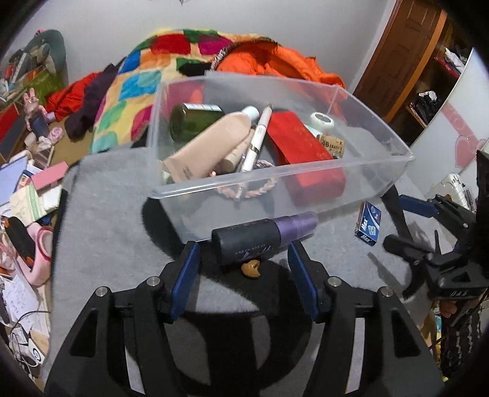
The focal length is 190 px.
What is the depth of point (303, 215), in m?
0.147
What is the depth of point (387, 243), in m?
0.128
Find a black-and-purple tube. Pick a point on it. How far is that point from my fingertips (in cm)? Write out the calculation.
Where the fingertips would meet: at (244, 246), depth ≈ 13.1 cm
Black-and-purple tube: at (238, 243), depth ≈ 11.6 cm
Ahead = object depth - fingertip depth = 11.6 - 13.1 = -1.5 cm
Right of the fingertips ≈ -0.4 cm
Down from the fingertips ≈ -0.6 cm
Straight-line distance = √(ahead² + right² + down²) = √((-1.5)² + (-0.4)² + (-0.6)²) = 1.7 cm
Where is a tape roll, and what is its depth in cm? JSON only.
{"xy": [323, 123], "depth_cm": 23.3}
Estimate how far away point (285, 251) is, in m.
0.146
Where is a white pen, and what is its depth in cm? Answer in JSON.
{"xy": [257, 141], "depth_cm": 18.5}
